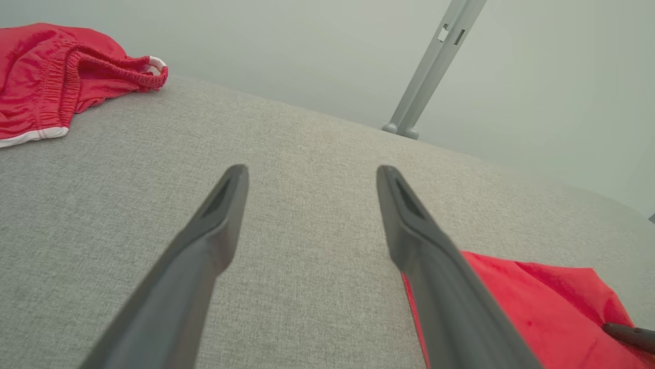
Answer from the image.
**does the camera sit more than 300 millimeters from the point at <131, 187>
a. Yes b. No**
b. No

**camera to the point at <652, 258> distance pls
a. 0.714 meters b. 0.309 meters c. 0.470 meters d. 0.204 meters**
c. 0.470 meters

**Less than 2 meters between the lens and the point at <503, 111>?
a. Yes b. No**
a. Yes

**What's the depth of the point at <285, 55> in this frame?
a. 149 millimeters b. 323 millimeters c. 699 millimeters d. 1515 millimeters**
c. 699 millimeters

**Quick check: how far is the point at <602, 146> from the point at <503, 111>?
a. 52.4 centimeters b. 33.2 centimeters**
b. 33.2 centimeters

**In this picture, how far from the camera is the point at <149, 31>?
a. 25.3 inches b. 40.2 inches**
a. 25.3 inches

